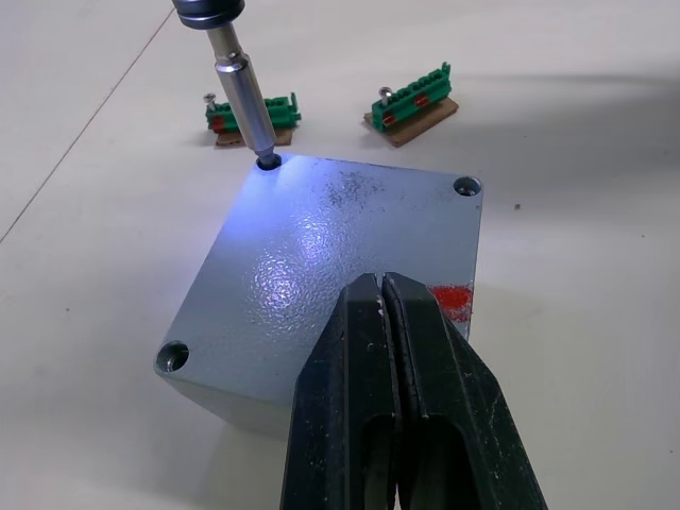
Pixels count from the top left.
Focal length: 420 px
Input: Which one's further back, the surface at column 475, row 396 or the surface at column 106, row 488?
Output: That would be the surface at column 106, row 488.
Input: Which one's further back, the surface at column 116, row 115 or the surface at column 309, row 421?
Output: That would be the surface at column 116, row 115.
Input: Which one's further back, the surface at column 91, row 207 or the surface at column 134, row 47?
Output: That would be the surface at column 134, row 47.
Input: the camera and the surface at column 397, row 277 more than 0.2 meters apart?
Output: no
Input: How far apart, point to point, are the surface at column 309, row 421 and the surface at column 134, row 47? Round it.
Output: The distance is about 0.33 meters.
